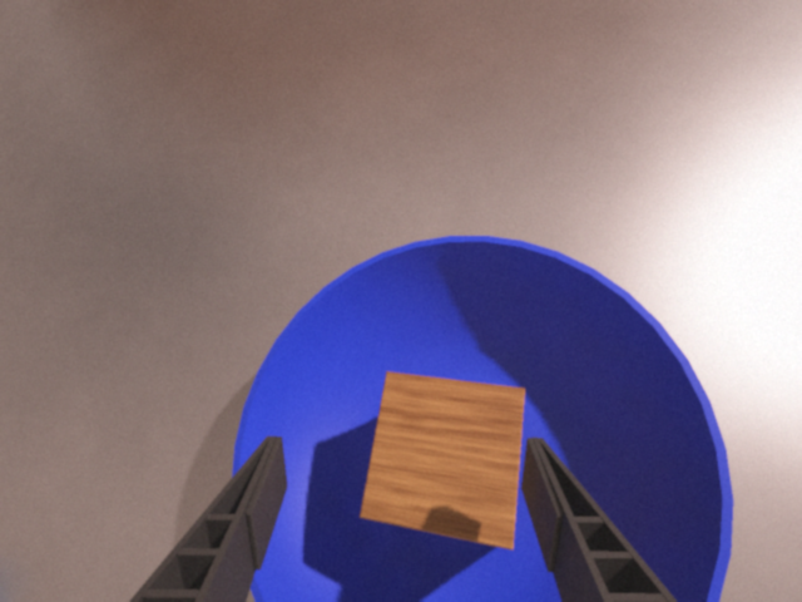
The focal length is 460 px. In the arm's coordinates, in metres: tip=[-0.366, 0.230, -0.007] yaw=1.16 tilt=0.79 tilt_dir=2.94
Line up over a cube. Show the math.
Cube: at (446, 458)
Where the gripper would land if lowered vertically: (422, 467)
Gap right in the image ~ 0.009 m
Gap up in the image ~ 0.003 m
Image right, in the arm's axes = (cos(yaw), sin(yaw)) = (cos(1.16), sin(1.16)) = (0.399, 0.917)
Image up, in the arm's axes = (-sin(yaw), cos(yaw)) = (-0.917, 0.399)
Move = gap right * image right + gap up * image up = 0.009 * (0.399, 0.917) + 0.003 * (-0.917, 0.399) = (0.001, 0.009) m
Target = tip + move = (-0.366, 0.230) + (0.001, 0.009) = (-0.365, 0.239) m
Length of the move = sqrt(0.001**2 + 0.009**2) = 0.009 m
Lined up already (within 0.02 m)? 0.009 < 0.02, so yes
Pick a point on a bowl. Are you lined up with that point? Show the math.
Bowl: at (495, 334)
Where the gripper would land if lowered vertically: (422, 467)
Gap right in the image ~ 0.028 m
Gap up in the image ~ 0.061 m
Image right, in the arm's axes = (cos(yaw), sin(yaw)) = (cos(1.16), sin(1.16)) = (0.399, 0.917)
Image up, in the arm's axes = (-sin(yaw), cos(yaw)) = (-0.917, 0.399)
Move = gap right * image right + gap up * image up = 0.028 * (0.399, 0.917) + 0.061 * (-0.917, 0.399) = (-0.045, 0.050) m
Target = tip + move = (-0.366, 0.230) + (-0.045, 0.050) = (-0.411, 0.280) m
Length of the move = sqrt((-0.045)**2 + 0.050**2) = 0.067 m
Lined up (within 0.02 m)? 0.067 >= 0.02, so no
